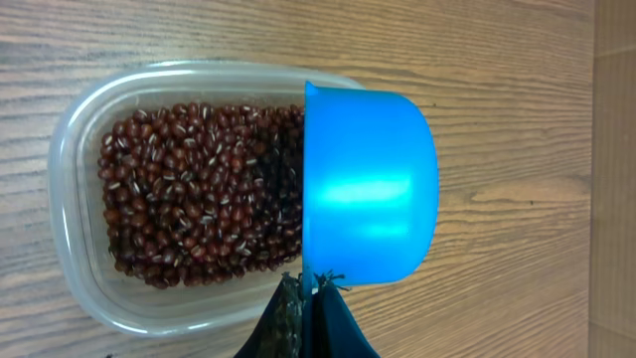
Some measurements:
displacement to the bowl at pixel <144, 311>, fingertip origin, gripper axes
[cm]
Left: 7.1 cm, then down: 3.5 cm, then forward: 2.6 cm
